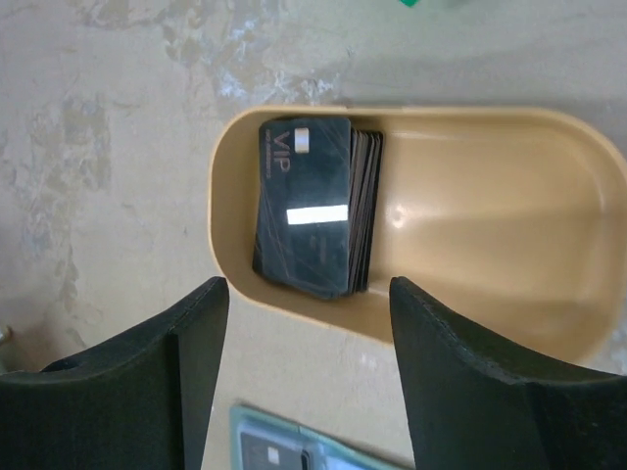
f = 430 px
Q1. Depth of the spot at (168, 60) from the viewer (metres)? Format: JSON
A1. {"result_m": 0.297}

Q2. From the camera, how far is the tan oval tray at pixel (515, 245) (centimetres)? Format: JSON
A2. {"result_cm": 18.7}

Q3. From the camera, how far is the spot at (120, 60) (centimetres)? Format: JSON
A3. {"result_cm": 32.5}

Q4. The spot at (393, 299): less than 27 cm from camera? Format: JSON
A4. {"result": true}

